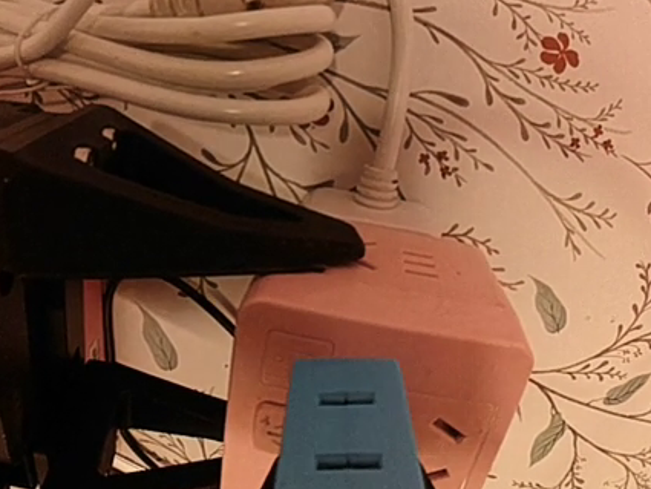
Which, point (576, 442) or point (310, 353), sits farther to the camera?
point (576, 442)

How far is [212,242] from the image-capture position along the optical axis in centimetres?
9.9

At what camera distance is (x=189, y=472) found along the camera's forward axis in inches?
5.00

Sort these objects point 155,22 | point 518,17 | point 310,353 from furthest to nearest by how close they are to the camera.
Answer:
point 518,17 > point 155,22 > point 310,353

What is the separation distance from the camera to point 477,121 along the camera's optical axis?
0.168 metres

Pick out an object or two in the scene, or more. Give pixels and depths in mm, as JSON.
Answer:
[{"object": "blue plug", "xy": [342, 486], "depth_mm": 65}, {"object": "pink cube", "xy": [438, 324], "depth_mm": 100}]

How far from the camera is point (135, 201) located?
0.088 m

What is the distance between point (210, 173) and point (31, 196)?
5.3 cm

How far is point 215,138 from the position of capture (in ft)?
0.583

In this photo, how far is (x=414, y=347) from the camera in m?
0.097

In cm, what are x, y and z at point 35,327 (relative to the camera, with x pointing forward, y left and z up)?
(12.3, 7.6, -2.3)

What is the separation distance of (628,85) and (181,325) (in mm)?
192

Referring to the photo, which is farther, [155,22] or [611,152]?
[611,152]

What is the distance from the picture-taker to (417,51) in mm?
163

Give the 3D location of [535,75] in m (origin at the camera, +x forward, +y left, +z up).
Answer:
(0.161, -0.071, 0.056)

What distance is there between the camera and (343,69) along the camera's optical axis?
16.7cm

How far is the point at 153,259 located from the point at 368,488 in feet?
0.184

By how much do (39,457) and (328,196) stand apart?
0.409ft
